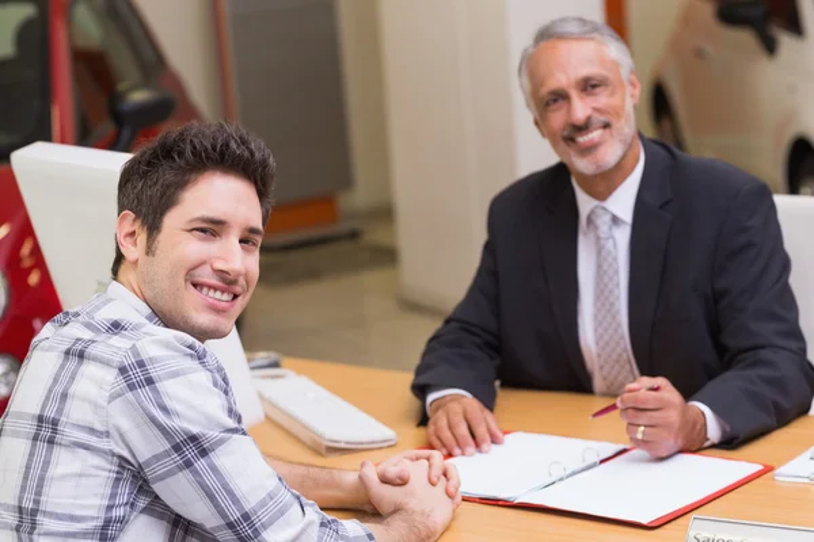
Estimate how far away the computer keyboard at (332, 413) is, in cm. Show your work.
Endpoints: (252, 370), (378, 448)
True size: about 27.9 cm
Apparent size = sqrt((378 - 252)^2 + (448 - 370)^2) = 148 px
Focal length: about 1330 px
Distance = focal length * true size / apparent size = 1330 * 27.9 / 148 = 250.7 cm
